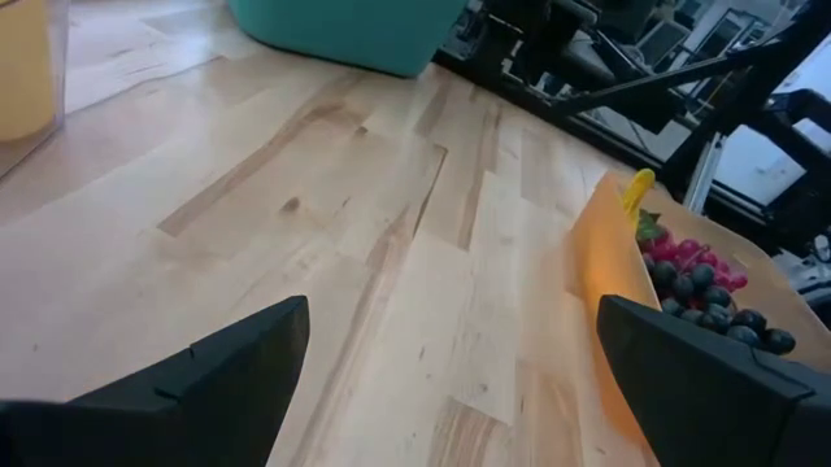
[request] I want to know the distance between the gripper fingertips and the teal bin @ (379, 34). Report lengths in m.
[reply] approximately 0.445 m
[request] I want to know the distance between the gripper fingertips and the yellow bottle @ (27, 84). Report lengths in m.
[reply] approximately 0.249 m
